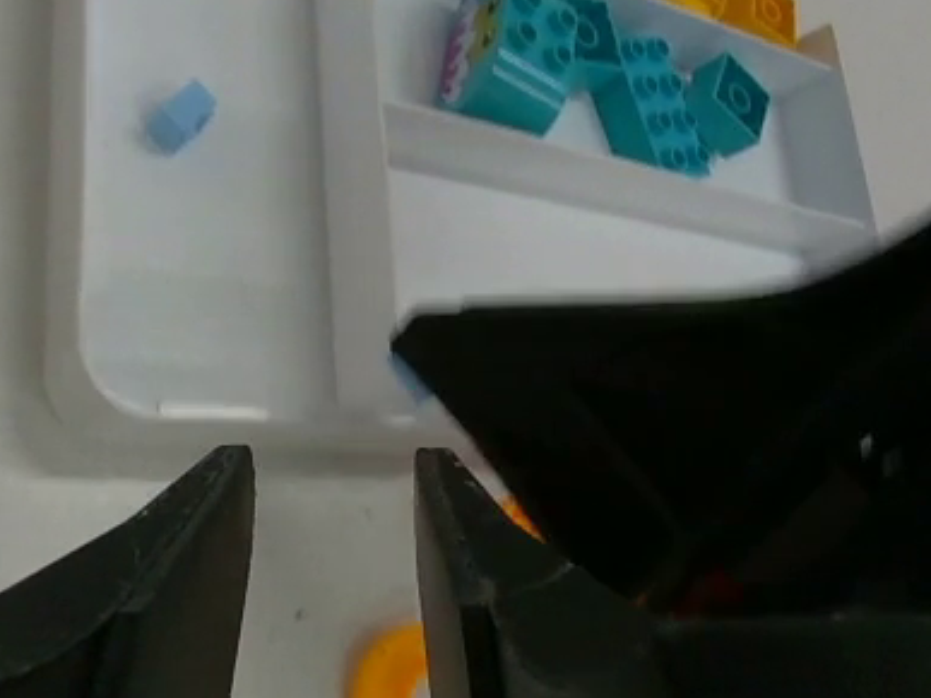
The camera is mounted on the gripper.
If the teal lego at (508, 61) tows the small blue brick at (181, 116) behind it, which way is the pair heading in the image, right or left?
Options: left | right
right

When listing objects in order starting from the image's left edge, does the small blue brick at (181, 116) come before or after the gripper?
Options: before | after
before

